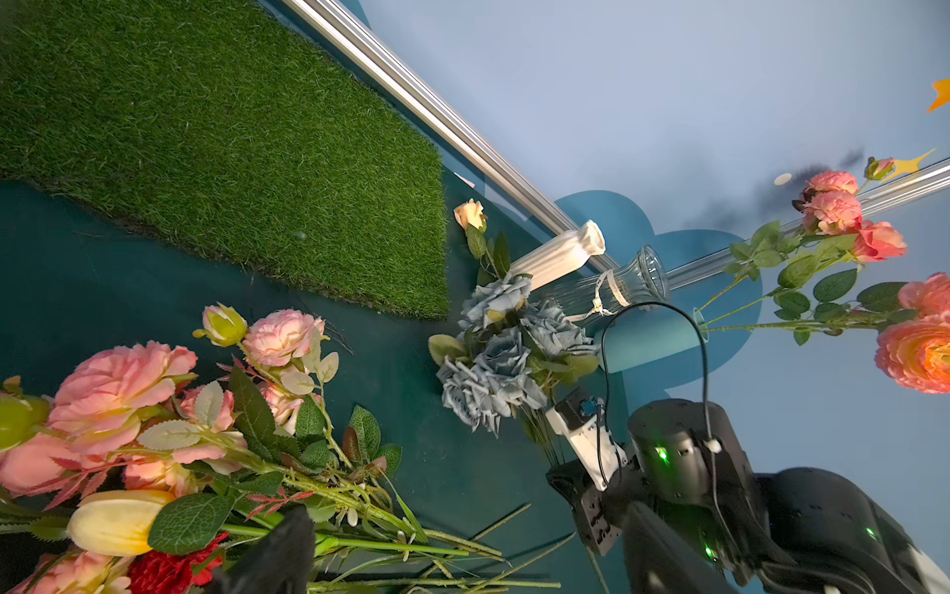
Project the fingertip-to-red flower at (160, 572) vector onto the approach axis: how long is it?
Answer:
5.1 centimetres along the approach axis.
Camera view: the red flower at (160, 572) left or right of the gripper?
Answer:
For the red flower at (160, 572), it's left.
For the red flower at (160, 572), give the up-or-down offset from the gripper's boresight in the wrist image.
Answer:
The red flower at (160, 572) is 12.4 centimetres down.
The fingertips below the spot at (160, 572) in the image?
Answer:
No.
